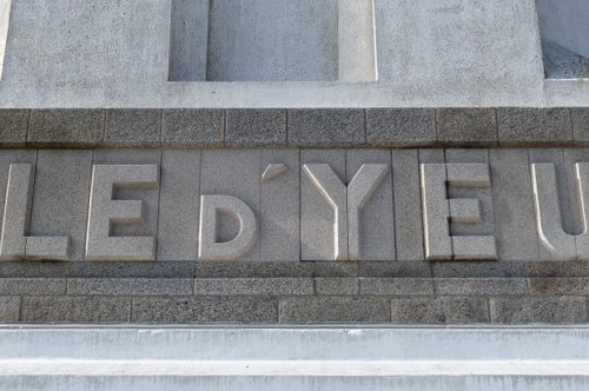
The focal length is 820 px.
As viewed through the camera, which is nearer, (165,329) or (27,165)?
(165,329)

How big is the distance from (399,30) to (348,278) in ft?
8.87

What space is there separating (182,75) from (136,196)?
65.0 inches

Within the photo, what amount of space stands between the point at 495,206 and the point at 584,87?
5.35 feet

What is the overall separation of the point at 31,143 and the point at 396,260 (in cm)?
356

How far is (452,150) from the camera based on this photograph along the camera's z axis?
7.64 metres

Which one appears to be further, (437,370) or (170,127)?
(170,127)

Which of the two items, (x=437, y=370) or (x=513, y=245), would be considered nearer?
(x=437, y=370)

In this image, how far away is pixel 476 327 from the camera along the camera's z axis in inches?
259

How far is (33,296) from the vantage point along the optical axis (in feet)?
23.3

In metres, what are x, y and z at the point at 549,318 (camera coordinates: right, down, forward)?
(2.19, 1.05, 7.09)

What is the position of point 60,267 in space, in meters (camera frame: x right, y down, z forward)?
(-2.08, 0.64, 7.23)

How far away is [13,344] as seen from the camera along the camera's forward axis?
6.02 m

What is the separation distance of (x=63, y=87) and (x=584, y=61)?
5412 millimetres

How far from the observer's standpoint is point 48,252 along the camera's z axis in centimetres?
721

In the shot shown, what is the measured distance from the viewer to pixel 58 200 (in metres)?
7.44

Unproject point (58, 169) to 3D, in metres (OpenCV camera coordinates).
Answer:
(-2.20, -0.25, 7.55)

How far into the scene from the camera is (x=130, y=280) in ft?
23.6

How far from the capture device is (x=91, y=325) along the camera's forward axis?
272 inches

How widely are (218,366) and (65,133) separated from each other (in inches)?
124

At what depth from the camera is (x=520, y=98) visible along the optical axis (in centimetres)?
798
